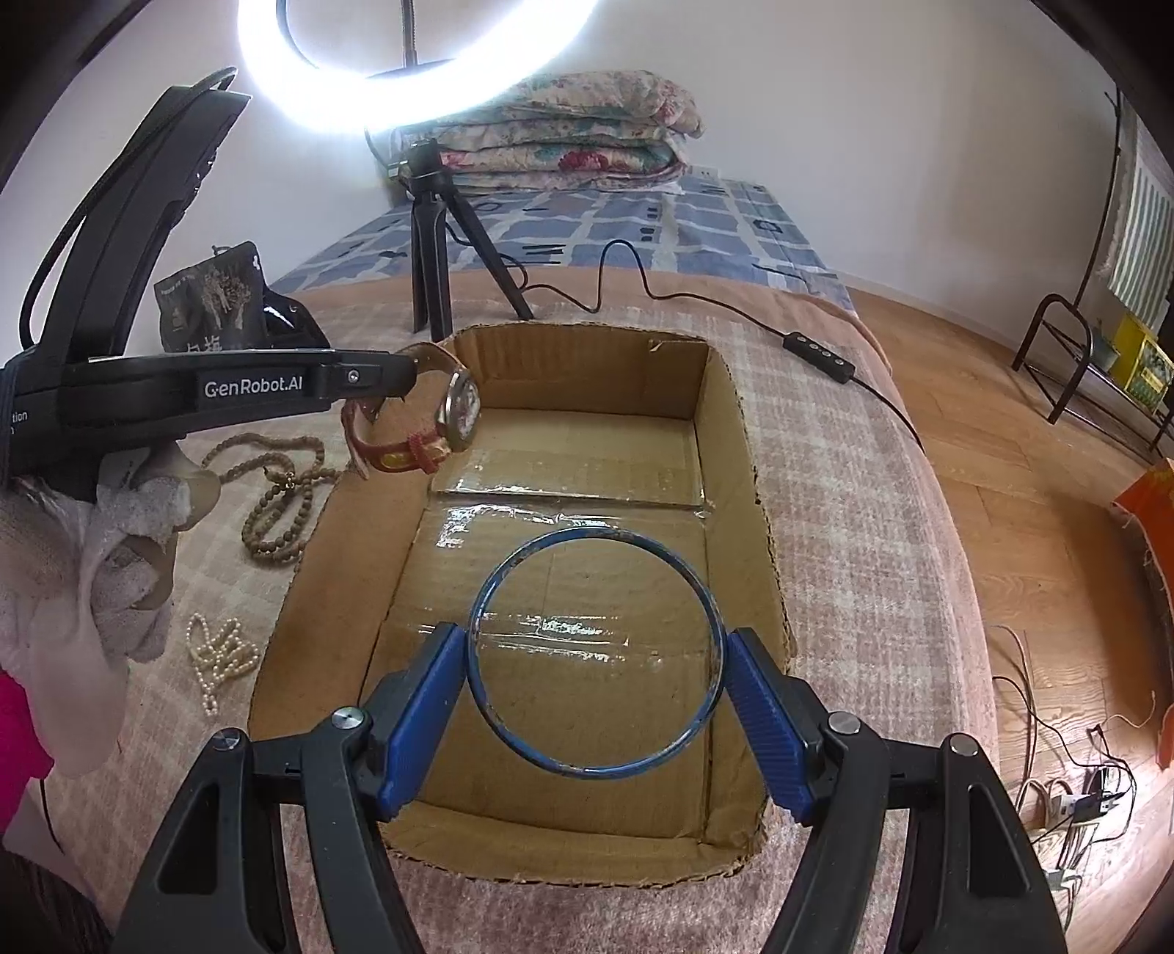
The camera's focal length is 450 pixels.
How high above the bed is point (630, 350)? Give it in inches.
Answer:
2.0
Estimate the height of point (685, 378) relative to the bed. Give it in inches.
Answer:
1.4
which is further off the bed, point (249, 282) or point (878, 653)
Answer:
point (249, 282)
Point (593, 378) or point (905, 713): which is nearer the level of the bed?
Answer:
point (905, 713)
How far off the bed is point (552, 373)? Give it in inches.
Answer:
1.3
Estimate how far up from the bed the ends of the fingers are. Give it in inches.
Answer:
2.7
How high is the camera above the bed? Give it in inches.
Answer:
7.6
